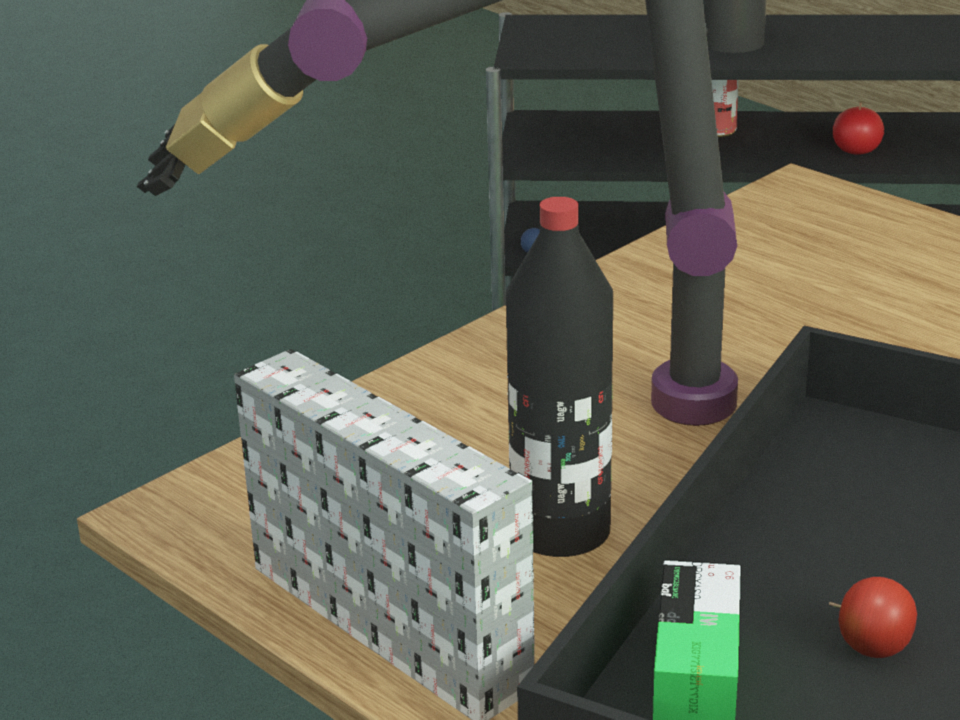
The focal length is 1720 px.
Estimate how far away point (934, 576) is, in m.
1.433
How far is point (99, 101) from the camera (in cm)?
455.3
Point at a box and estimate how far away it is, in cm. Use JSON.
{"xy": [697, 642], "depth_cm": 125.8}
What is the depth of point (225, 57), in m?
4.830
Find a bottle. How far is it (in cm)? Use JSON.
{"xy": [561, 384], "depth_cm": 139.2}
